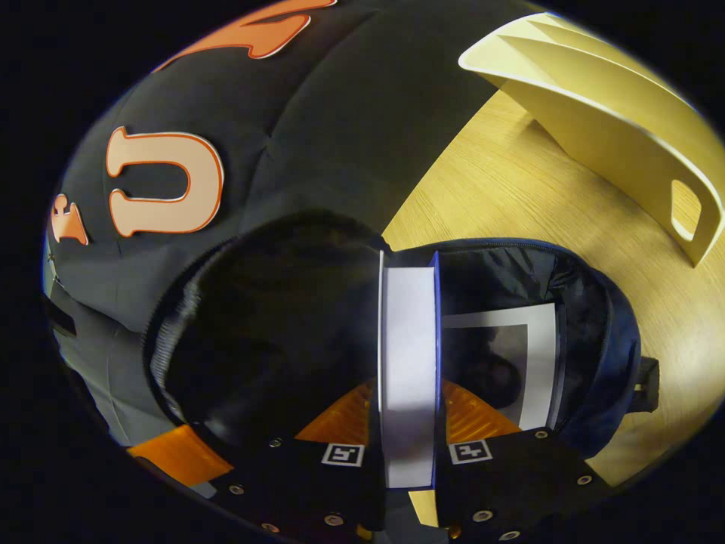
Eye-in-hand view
Who's farther from the camera here, the surface at <514, 128> or the surface at <391, 224>?
Answer: surface at <391, 224>
Who's farther from the camera here, the surface at <584, 174> or the surface at <378, 124>?
Answer: surface at <378, 124>
Who's farther from the camera here, the surface at <202, 236> or the surface at <575, 236>?
Answer: surface at <202, 236>
how about the surface at <590, 167>, is it farther than 0.1 metres from the camera
Write 1 for yes and 0 for no.
Answer: 1
